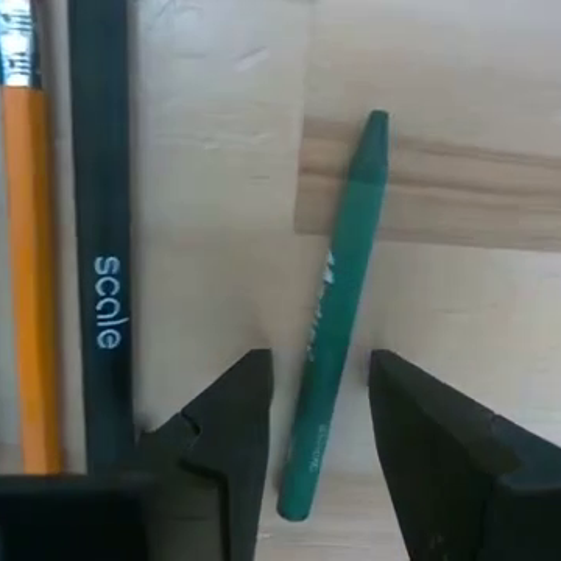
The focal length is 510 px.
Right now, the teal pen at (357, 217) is 34 millimeters from the gripper tips.
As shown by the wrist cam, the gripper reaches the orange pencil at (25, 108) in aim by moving up.
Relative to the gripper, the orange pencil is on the left.
